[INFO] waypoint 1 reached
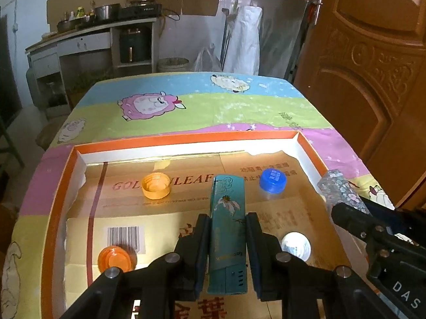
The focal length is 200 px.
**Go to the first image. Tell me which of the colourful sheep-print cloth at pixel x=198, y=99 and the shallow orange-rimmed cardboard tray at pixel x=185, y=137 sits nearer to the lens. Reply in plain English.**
The shallow orange-rimmed cardboard tray is closer.

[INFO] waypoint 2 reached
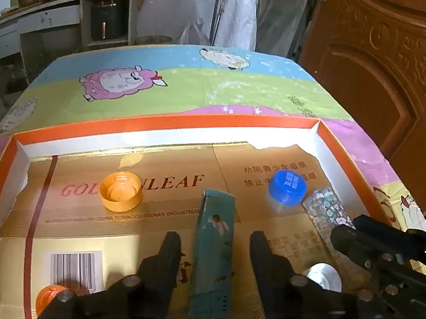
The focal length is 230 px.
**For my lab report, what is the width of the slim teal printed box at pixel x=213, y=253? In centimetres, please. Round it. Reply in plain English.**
About 2 cm, judging by the image.

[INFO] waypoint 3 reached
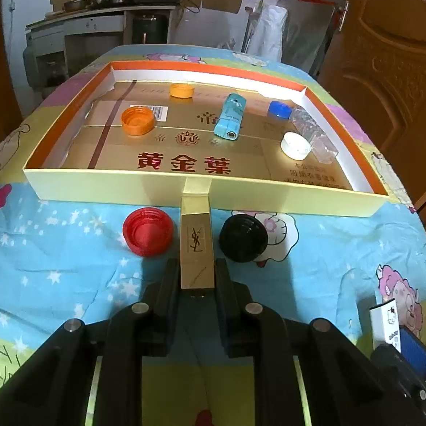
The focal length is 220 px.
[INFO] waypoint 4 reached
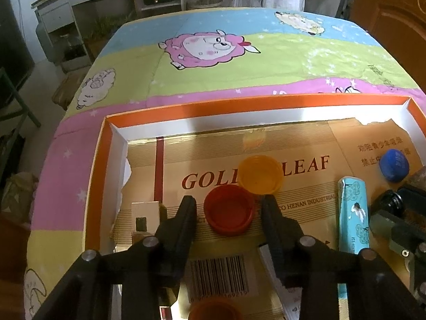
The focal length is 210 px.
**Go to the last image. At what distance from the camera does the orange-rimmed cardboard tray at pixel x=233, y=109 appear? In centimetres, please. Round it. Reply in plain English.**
That's 15 cm.

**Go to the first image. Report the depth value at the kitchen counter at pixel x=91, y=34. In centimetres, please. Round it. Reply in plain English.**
93 cm from the camera.

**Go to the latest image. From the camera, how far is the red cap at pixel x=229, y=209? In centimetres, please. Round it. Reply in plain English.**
It's 12 cm away.

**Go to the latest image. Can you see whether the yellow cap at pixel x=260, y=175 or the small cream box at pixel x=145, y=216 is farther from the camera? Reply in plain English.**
The yellow cap, I'd say.

